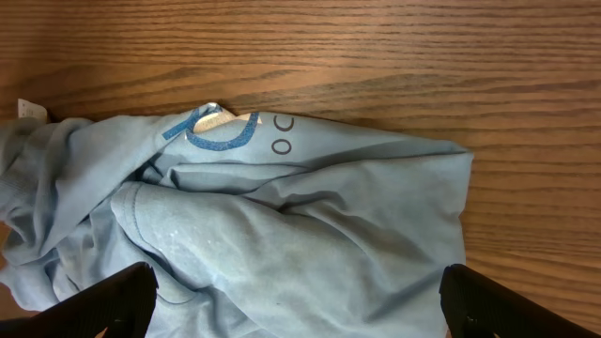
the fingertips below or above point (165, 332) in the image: above
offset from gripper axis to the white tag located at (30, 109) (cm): left by 24 / up by 1
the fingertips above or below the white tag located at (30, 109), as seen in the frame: below
